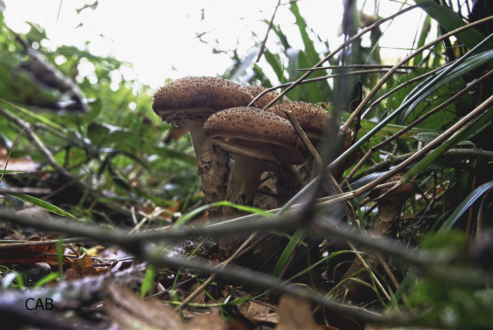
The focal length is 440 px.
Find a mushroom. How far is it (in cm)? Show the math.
Location: (249, 155)
Edge pixels: (227, 257), (259, 110)
Apparent size = sqrt((259 - 227)^2 + (257 - 110)^2) = 150 px
True size ≈ 10.4 cm
Depth = focal length * true size / apparent size = 440 * 10.4 / 150 = 30.5 cm
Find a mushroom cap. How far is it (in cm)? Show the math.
Location: (196, 99)
Edge pixels: (152, 106), (248, 91)
Apparent size = sqrt((248 - 152)^2 + (106 - 91)^2) = 97 px
True size ≈ 6.9 cm
Depth = focal length * true size / apparent size = 440 * 6.9 / 97 = 31.3 cm
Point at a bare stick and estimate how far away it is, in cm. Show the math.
Location: (337, 51)
Edge pixels: (263, 108), (414, 5)
Apparent size = sqrt((414 - 263)^2 + (108 - 5)^2) = 183 px
True size ≈ 12.3 cm
Depth = focal length * true size / apparent size = 440 * 12.3 / 183 = 29.6 cm
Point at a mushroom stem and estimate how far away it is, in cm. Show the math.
Location: (239, 196)
Edge pixels: (226, 259), (248, 157)
Apparent size = sqrt((248 - 226)^2 + (259 - 157)^2) = 104 px
True size ≈ 7.6 cm
Depth = focal length * true size / apparent size = 440 * 7.6 / 104 = 32.2 cm
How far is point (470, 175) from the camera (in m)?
0.294
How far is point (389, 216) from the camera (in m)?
0.304
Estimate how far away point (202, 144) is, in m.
0.346
